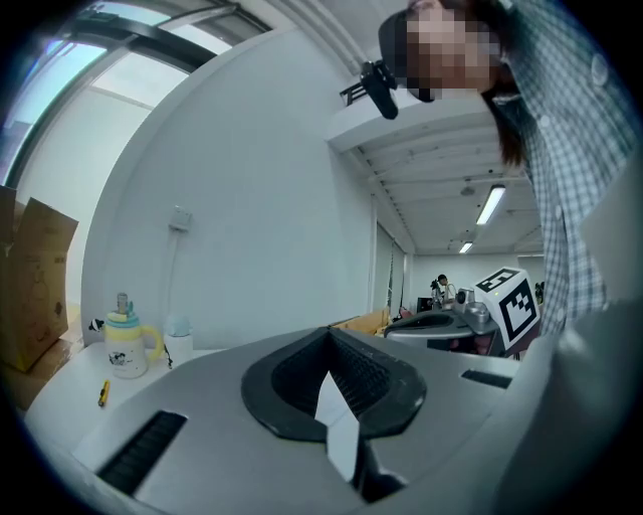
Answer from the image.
| point x=427, y=230 observed depth (metres) | 3.15 |
| point x=385, y=316 camera distance (metres) | 2.28 |
| sensor-to-point x=358, y=241 distance (metres) | 1.65 |
| depth to point x=404, y=157 (metres) | 1.46 |
| sensor-to-point x=256, y=278 distance (metres) | 0.76 |
| farther from camera (point x=327, y=201 vs point x=270, y=162) | point x=327, y=201 |
| spatial distance point x=385, y=316 to point x=427, y=230 (metres) | 2.31 |
